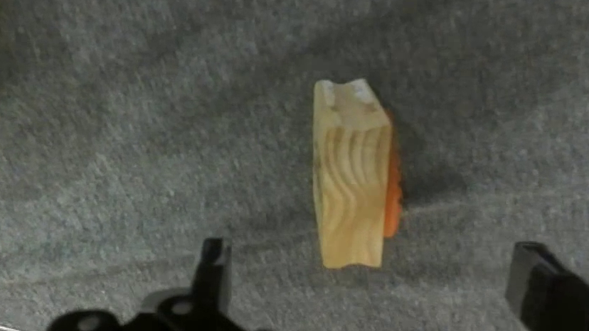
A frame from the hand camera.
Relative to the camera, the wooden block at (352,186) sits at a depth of 17.6 cm.
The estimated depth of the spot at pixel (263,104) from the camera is 20.6 cm.
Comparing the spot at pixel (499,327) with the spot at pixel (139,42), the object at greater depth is the spot at pixel (499,327).
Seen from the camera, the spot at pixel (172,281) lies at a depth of 24.1 cm.
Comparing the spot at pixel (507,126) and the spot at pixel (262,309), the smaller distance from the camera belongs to the spot at pixel (507,126).
